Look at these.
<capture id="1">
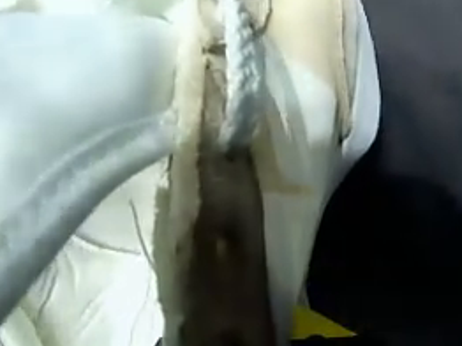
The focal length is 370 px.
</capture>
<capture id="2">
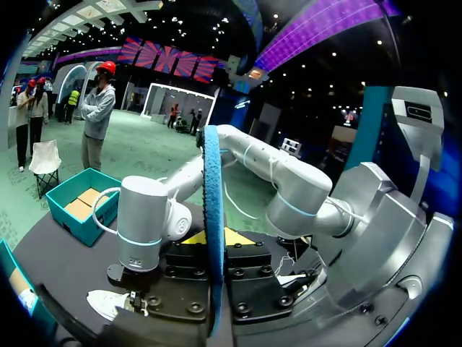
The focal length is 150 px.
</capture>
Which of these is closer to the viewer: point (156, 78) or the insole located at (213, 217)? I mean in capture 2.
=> the insole located at (213, 217)
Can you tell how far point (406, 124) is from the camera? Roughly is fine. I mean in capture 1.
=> 17 centimeters
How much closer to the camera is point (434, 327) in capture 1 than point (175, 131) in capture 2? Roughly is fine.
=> 659 centimeters
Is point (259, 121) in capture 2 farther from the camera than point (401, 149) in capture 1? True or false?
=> true
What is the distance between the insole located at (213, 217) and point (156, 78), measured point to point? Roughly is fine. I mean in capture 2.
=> 794 centimeters
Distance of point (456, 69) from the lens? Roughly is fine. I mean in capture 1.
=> 16 centimeters
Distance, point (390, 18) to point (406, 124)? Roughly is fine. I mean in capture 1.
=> 6 centimeters
